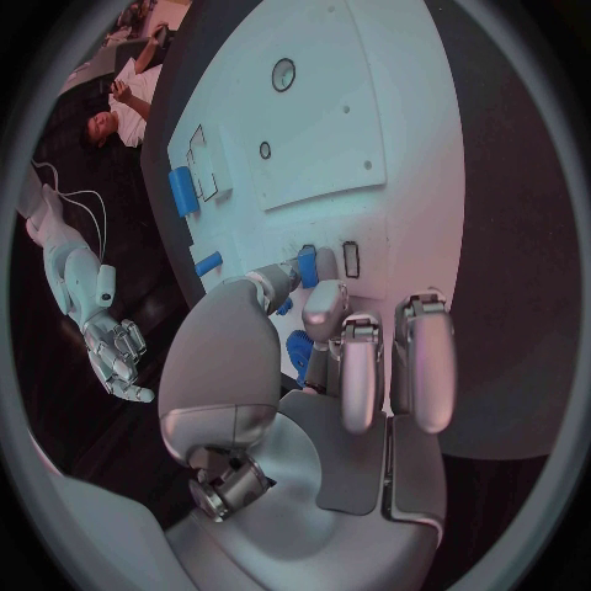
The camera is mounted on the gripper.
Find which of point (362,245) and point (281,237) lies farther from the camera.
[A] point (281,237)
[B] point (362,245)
[A]
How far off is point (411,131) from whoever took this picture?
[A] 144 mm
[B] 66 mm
[B]
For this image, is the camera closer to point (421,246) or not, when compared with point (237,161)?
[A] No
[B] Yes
[B]
